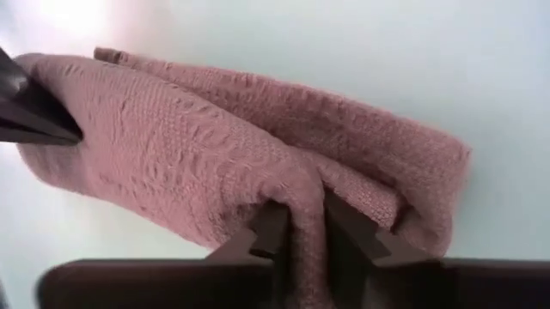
[INFO] shift to point the jaws at the towel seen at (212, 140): left: 34 mm / up: 24 mm
